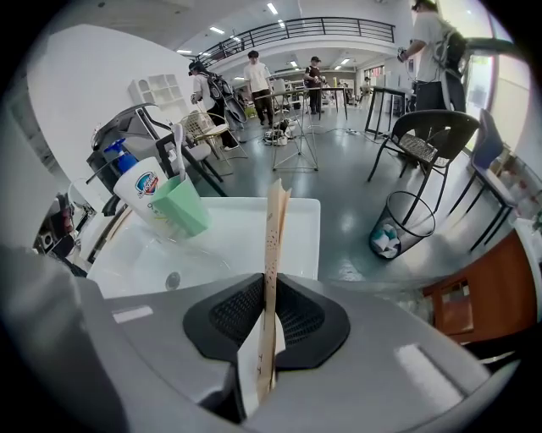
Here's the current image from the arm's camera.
[INFO] farther of the surface at (249, 240) and the surface at (250, 204): surface at (250, 204)
[INFO] est. distance the surface at (250, 204) to the surface at (289, 266) (inches): 4.8
[INFO] the surface at (362, 224) distance to camera (inches): 26.0
